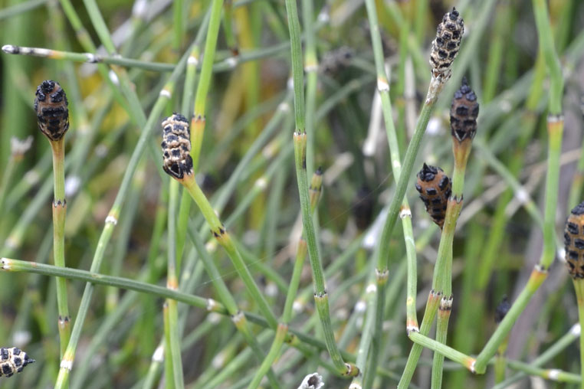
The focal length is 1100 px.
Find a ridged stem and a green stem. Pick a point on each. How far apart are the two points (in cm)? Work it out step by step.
Ridged stem: at (228, 246), depth: about 14.9 cm
Green stem: at (60, 240), depth: about 14.8 cm
Gap across the image: about 2.3 cm
Depth gap = 14.9 - 14.8 = 0.1 cm
Distance = sqrt(gap across the image^2 + depth gap^2) = sqrt(2.3^2 + 0.1^2) = 2.3 cm
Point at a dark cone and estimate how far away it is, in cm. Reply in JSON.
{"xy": [582, 239], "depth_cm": 13.5}
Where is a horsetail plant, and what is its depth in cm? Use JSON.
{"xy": [55, 135], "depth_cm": 14.1}
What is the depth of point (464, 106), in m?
0.132
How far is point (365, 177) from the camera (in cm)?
23.7
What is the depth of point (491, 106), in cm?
23.9
